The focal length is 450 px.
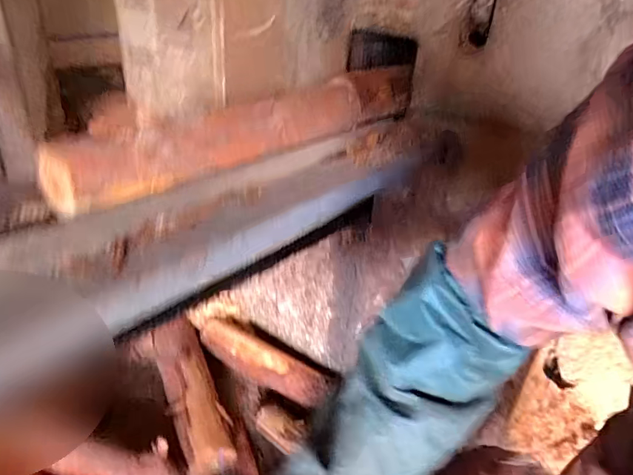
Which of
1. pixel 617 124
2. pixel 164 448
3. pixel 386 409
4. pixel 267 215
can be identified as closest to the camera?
pixel 617 124

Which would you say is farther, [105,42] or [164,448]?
[105,42]

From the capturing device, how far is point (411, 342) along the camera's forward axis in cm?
33.4

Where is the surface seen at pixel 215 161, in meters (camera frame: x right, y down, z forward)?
(-0.141, -0.107, 0.632)

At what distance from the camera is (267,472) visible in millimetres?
1177

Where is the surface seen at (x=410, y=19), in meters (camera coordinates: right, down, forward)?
(0.191, -0.442, 0.912)

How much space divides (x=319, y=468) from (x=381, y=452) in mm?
46

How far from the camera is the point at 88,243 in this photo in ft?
1.584

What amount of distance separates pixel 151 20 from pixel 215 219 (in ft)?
2.446

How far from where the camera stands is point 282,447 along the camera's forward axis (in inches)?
47.07

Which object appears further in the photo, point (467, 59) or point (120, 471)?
point (120, 471)

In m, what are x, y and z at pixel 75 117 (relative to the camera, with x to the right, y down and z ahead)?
(-1.347, -0.673, 2.521)

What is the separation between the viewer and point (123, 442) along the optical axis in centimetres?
107.6

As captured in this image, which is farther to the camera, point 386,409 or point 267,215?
point 267,215

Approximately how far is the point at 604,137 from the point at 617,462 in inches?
19.16

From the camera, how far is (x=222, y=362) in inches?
57.50

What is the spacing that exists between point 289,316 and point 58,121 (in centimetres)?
188.2

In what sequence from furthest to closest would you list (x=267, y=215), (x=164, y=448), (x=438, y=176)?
(x=164, y=448) > (x=438, y=176) > (x=267, y=215)

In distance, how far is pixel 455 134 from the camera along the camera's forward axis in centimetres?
89.9

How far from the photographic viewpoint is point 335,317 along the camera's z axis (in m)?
1.286

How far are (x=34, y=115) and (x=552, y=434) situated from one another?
101.02 inches

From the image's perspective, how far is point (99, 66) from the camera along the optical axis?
230.1 cm

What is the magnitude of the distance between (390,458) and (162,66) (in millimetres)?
1090
